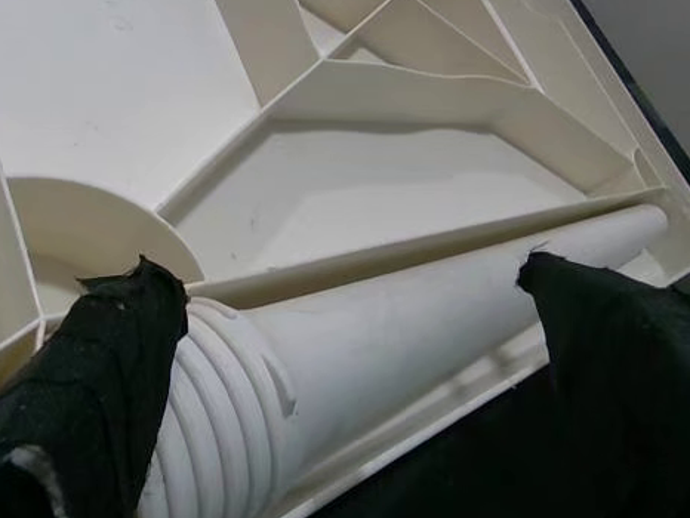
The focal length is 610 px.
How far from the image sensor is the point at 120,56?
16.6 cm

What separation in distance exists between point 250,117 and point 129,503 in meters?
0.13

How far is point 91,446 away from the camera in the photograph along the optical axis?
6.5 centimetres

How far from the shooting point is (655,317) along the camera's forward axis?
0.07 m

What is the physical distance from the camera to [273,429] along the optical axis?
9.9 cm

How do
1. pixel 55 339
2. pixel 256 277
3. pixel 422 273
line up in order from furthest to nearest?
pixel 422 273 → pixel 256 277 → pixel 55 339

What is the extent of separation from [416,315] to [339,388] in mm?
38

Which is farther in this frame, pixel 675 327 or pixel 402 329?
pixel 402 329

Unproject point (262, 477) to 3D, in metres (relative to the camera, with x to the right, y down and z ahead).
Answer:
(-0.013, 0.034, 0.097)

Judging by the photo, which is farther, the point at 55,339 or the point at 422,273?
the point at 422,273

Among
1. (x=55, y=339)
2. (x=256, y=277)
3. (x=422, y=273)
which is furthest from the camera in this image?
(x=422, y=273)

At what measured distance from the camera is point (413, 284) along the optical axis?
0.16 m

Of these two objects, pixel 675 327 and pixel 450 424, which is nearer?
pixel 675 327

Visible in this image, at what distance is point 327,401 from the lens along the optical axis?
0.12 m

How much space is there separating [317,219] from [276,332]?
7.8 centimetres

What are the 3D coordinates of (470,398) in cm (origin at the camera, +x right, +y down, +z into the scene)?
(3.8, 4.2, 18.7)

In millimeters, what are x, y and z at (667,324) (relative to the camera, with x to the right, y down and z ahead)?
(37, 8, 72)

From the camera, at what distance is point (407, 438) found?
0.527ft

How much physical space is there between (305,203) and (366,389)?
0.07 metres

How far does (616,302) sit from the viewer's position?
3.10 inches

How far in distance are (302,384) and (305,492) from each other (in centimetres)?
2.8

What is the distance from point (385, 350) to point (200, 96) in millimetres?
96

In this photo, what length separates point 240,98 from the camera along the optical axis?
192mm
